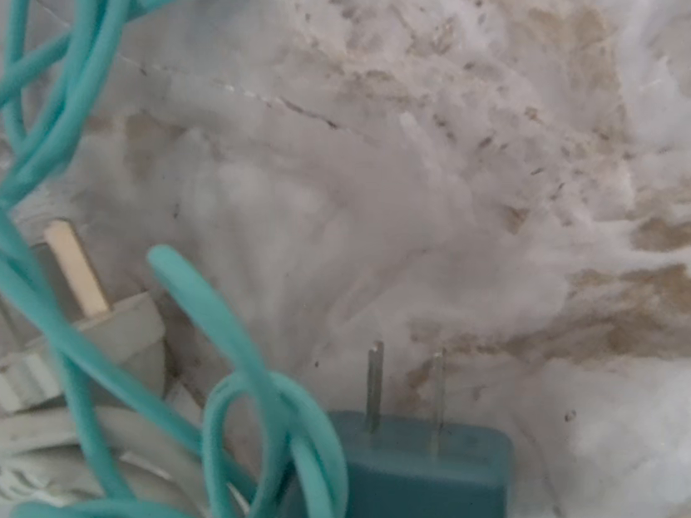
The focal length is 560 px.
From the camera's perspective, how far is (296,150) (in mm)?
121

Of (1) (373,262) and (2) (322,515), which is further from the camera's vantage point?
(1) (373,262)

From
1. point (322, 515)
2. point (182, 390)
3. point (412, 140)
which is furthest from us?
point (182, 390)

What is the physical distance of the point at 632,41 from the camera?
9.7cm

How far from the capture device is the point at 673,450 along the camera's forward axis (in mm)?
101

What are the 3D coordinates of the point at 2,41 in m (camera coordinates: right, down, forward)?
(-0.077, -0.047, 0.141)

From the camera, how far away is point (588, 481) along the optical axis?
107 millimetres

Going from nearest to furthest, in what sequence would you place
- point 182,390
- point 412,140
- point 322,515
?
point 322,515
point 412,140
point 182,390

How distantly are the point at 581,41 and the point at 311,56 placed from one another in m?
0.05

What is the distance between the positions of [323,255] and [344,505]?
48 millimetres

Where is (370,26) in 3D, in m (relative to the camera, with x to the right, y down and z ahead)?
(0.006, -0.044, 0.113)

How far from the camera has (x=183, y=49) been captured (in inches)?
5.00

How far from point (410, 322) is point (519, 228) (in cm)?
2.9

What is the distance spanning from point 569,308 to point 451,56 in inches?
2.06

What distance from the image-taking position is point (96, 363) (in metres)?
0.10

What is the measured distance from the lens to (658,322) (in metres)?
0.10

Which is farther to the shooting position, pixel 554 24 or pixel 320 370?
pixel 320 370

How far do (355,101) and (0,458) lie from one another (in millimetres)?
92

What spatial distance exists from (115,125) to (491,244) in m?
0.09

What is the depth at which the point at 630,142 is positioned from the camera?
99 millimetres

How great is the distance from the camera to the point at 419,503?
9.3 cm

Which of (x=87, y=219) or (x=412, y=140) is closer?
(x=412, y=140)

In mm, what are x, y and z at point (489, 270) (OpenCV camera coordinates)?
(30, 2, 110)
